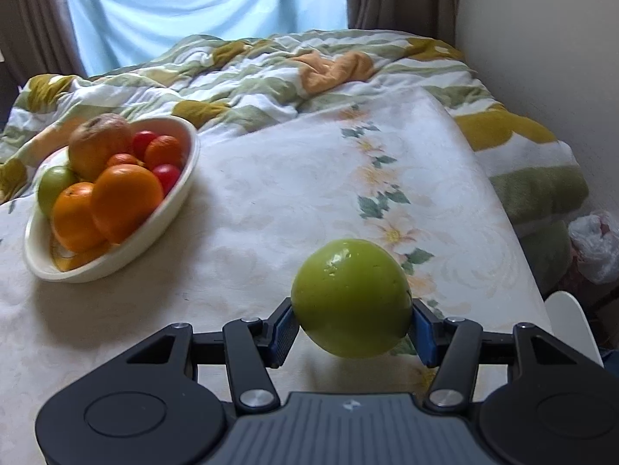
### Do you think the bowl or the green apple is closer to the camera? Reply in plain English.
The green apple.

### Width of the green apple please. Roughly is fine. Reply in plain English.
Roughly 45 millimetres.

